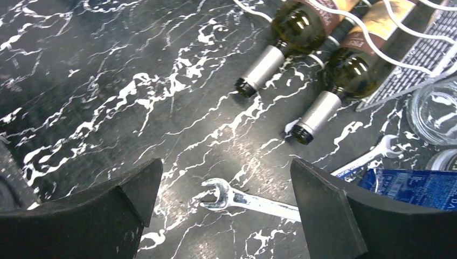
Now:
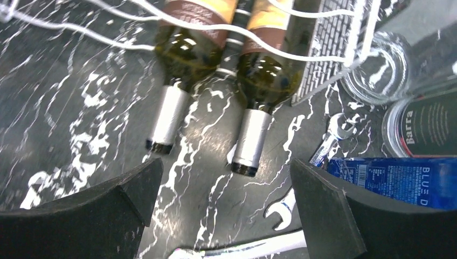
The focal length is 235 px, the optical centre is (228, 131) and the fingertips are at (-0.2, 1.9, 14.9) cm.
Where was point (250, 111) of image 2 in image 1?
[327, 93]
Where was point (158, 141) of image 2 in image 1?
[248, 82]
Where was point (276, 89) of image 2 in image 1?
[354, 84]
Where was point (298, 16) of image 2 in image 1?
[403, 32]
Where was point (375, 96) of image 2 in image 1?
[436, 133]
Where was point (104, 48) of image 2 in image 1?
[229, 5]
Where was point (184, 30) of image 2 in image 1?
[304, 10]
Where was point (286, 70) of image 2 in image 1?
[370, 74]
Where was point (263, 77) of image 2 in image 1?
[349, 72]
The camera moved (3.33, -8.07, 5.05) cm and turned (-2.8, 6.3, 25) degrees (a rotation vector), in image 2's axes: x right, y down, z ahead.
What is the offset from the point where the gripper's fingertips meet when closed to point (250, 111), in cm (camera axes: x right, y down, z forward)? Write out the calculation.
Same point in image 1: (327, 93)
Lens distortion: small
With the camera's turn undone = (327, 93) rotated by (2.8, -6.3, -25) degrees = (273, 51)
Parallax in y = 51 − 111 = -60 px
Pixels from centre = 51 − 131 = -80 px
Depth = (focal length × move down − pixels from centre × move ahead) ÷ parallax = (235 × (-8.07) − (-80) × 5.05) ÷ (-60) = (-1896.45 − (-404)) ÷ (-60) = -1492.45 ÷ (-60) = 24.9 cm
Right of the camera = (x − centre x) × depth ÷ focal length = (250 − 228) × 24.9 ÷ 235 = 2.3 cm
Down from the camera = (y − centre y) × depth ÷ focal length = (111 − 131) × 24.9 ÷ 235 = -2.1 cm
Offset = (right, down, depth) − fingertips = (2.3, -2.1, 24.9) − (-0.2, 1.9, 14.9) = (2.5, -4.0, 10.0) cm
Between the fingers? no
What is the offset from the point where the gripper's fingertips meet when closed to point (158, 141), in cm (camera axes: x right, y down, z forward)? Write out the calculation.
Same point in image 1: (248, 82)
Lens distortion: small
With the camera's turn undone = (248, 82) rotated by (2.8, -6.3, -25) degrees = (198, 72)
Parallax in y = 72 − 141 = -69 px
Pixels from centre = 72 − 131 = -59 px
Depth = (focal length × move down − pixels from centre × move ahead) ÷ parallax = (235 × (-8.07) − (-59) × 5.05) ÷ (-69) = (-1896.45 − (-297.95)) ÷ (-69) = -1598.5 ÷ (-69) = 23.2 cm
Right of the camera = (x − centre x) × depth ÷ focal length = (158 − 228) × 23.2 ÷ 235 = -6.9 cm
Down from the camera = (y − centre y) × depth ÷ focal length = (141 − 131) × 23.2 ÷ 235 = 1.0 cm
Offset = (right, down, depth) − fingertips = (-6.9, 1.0, 23.2) − (-0.2, 1.9, 14.9) = (-6.7, -0.9, 8.3) cm
Between the fingers? no
